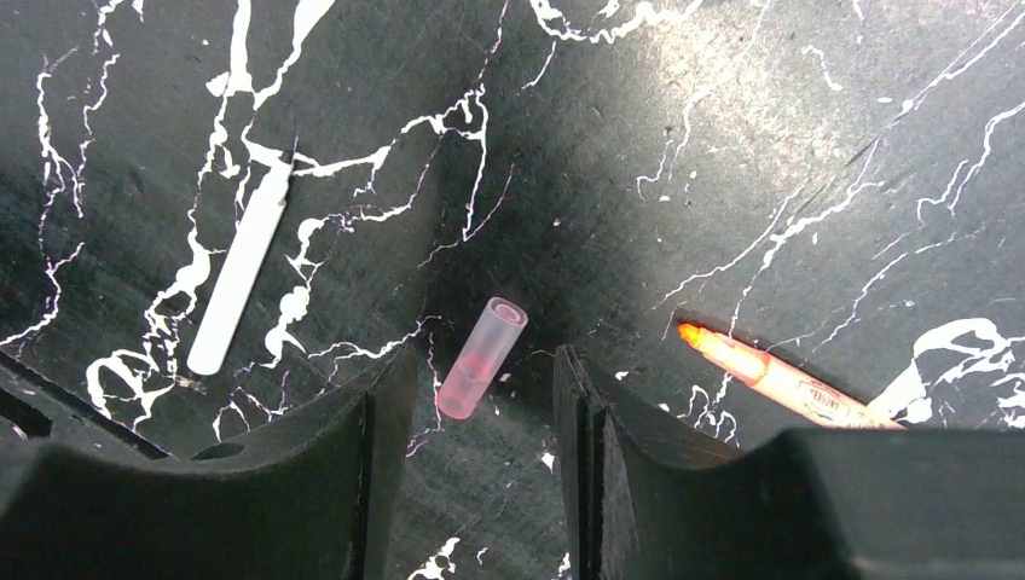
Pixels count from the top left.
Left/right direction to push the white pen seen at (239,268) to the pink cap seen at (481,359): right.
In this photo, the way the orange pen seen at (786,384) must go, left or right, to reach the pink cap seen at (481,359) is left.
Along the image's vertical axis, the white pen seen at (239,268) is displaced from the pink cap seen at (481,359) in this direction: up.
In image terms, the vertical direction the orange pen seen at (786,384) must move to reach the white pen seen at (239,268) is up.
